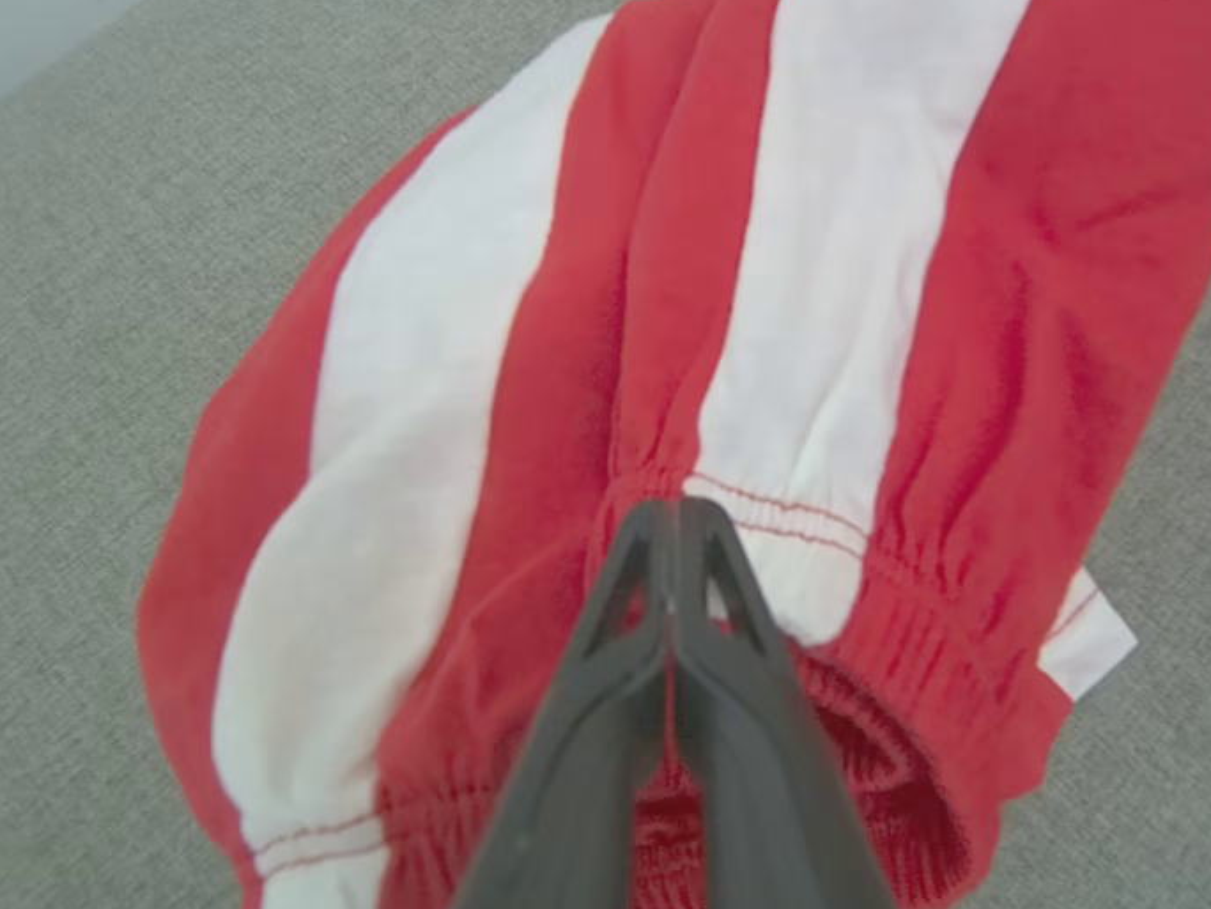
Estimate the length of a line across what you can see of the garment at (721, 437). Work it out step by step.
True size ≈ 14.1 cm
Endpoints: (180, 502), (1161, 386)
Size in the image = sqrt((1161 - 180)^2 + (502 - 386)^2) = 988 px
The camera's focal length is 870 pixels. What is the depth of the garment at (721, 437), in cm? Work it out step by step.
Distance = focal length * true size / size in the image = 870 * 14.1 / 988 = 12.4 cm
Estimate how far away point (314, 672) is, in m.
0.107
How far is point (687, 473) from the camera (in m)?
0.106
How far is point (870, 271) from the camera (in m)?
0.118
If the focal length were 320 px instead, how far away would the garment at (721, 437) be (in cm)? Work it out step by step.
Distance = focal length * true size / size in the image = 320 * 14.1 / 988 = 4.6 cm
